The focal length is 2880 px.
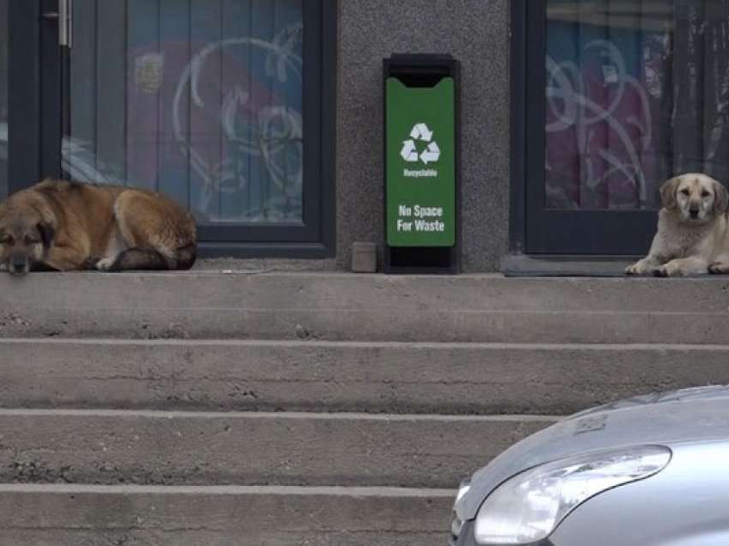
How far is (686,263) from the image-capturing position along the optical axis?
58.3 ft

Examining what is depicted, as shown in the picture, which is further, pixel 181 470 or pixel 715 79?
pixel 715 79

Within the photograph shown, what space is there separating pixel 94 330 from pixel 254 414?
4.99ft

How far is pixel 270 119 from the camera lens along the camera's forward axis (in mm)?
19797

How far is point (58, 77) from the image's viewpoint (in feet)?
64.3

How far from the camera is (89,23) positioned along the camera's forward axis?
64.8ft

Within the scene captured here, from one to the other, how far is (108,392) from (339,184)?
346 cm

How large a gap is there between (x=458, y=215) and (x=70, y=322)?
2868mm

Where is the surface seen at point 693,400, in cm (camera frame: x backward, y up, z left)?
(-984, -44, -112)

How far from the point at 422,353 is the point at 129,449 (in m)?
1.77

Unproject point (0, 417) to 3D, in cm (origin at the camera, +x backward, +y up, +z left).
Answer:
(-1530, -77, 193)

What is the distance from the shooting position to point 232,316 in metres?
16.5

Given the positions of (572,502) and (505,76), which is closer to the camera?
(572,502)

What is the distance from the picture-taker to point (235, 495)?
14.6m

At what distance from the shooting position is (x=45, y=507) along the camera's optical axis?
14562 millimetres

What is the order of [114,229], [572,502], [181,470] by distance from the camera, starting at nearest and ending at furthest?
[572,502], [181,470], [114,229]

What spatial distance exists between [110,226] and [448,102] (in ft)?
7.85

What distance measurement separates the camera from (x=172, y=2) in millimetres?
19781

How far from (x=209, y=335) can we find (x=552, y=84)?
4137 mm

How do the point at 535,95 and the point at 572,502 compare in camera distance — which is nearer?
the point at 572,502

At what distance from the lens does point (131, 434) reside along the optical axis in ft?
49.9

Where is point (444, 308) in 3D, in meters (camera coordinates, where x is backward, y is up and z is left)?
(-16.50, -0.20, -0.46)

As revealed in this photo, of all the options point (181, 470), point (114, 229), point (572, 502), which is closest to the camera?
point (572, 502)
